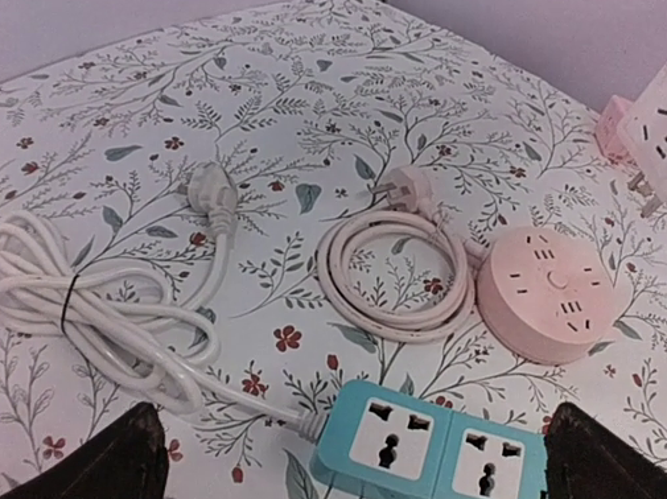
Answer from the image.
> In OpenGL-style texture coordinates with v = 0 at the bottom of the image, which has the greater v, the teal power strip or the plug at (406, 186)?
the plug
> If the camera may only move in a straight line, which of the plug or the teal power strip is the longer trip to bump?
the plug
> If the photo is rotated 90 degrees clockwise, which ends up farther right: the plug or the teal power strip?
the plug
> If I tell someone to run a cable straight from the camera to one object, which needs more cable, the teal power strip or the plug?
the plug
